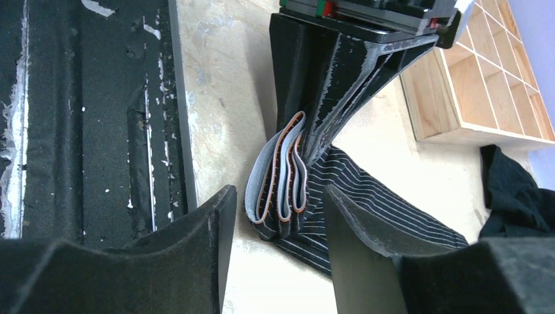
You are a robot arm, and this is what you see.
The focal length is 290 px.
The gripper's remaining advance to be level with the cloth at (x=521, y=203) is 12 cm.
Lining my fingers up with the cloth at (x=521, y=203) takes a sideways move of 34 cm to the right.
